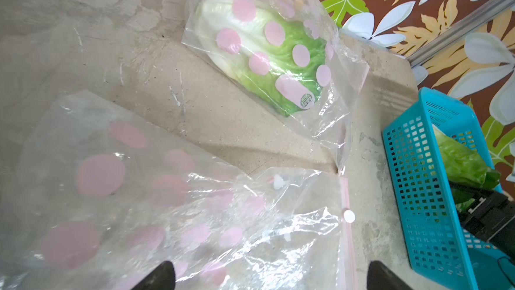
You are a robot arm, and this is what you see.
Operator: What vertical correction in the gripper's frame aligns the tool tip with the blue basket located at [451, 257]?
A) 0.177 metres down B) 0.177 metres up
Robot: A
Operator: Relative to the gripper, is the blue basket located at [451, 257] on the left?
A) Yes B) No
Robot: B
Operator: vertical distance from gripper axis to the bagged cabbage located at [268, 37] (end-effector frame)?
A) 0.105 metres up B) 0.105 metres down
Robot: A
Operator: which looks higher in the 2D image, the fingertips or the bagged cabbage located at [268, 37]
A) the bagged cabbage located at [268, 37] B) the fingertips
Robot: A
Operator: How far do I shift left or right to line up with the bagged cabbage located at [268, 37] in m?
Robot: 0.007 metres left
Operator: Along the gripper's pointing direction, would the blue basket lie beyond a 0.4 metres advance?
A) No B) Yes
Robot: A
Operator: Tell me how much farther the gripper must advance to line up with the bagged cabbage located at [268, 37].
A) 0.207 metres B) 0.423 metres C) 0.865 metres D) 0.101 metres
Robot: A
